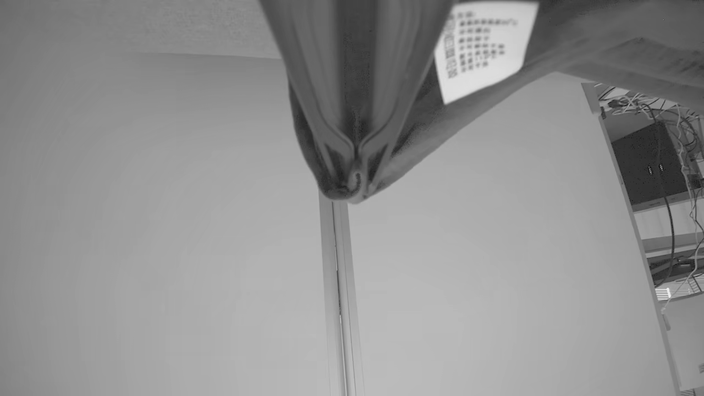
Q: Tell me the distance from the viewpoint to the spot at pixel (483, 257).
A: Approximately 72.4 centimetres.
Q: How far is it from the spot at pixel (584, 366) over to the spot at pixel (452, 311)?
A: Approximately 44.2 centimetres.
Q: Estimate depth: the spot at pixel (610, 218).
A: Approximately 86.7 centimetres.
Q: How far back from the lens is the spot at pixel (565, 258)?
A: Approximately 78.3 centimetres.
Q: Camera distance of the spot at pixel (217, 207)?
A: Approximately 60.2 centimetres.
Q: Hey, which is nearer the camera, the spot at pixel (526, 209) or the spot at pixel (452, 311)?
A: The spot at pixel (452, 311).
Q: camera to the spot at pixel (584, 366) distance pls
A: Approximately 71.4 centimetres.
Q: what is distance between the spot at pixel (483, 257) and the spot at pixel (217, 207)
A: Approximately 68.2 centimetres.
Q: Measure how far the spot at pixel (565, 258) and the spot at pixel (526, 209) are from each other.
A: Approximately 18.8 centimetres.
